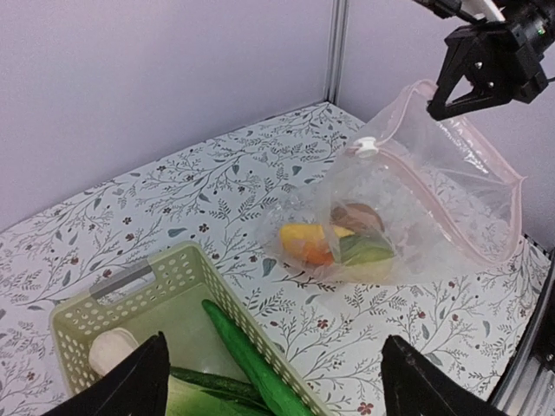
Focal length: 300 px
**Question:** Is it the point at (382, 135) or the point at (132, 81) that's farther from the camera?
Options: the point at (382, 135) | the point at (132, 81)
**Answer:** the point at (132, 81)

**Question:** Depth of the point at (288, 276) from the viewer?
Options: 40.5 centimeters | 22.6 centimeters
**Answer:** 40.5 centimeters

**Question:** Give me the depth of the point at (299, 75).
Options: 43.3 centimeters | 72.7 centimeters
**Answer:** 72.7 centimeters

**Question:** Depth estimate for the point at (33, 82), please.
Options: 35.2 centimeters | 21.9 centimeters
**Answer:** 35.2 centimeters

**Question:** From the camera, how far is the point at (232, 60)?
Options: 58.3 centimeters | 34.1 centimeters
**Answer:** 58.3 centimeters

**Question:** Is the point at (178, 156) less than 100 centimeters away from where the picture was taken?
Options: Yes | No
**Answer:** Yes

